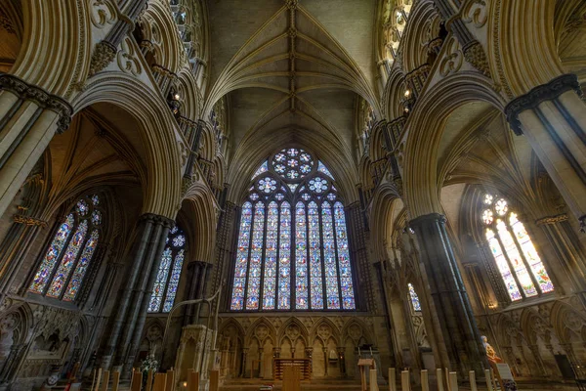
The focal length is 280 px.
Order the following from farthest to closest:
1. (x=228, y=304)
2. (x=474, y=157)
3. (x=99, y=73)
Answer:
(x=228, y=304)
(x=474, y=157)
(x=99, y=73)

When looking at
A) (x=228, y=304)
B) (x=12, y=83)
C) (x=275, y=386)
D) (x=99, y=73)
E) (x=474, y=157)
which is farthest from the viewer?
(x=228, y=304)

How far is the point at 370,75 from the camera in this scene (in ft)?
44.6

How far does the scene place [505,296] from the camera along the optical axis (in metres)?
12.9

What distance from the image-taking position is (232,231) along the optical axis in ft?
52.2

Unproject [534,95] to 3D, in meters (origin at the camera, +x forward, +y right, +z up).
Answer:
(4.84, 4.11, 1.70)

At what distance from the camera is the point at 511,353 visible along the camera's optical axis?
40.3ft

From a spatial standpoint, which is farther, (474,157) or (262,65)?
(262,65)

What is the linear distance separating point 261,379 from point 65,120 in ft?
36.2

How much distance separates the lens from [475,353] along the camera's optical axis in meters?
6.54

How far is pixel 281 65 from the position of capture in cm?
1588

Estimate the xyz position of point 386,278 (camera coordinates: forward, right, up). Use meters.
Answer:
(12.18, 3.99, -3.53)

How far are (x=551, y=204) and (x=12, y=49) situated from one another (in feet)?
60.5

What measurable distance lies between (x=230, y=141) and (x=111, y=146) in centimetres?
773

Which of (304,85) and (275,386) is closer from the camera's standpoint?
(275,386)

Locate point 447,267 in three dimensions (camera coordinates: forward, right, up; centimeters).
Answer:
(766, 416, -193)

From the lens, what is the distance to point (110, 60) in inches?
248

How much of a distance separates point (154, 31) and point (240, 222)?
10265 mm

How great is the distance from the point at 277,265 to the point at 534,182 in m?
11.6

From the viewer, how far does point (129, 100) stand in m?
7.83

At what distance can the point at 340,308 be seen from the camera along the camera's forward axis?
13836 mm

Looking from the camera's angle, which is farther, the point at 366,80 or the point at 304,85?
the point at 304,85

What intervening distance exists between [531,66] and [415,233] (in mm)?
5054
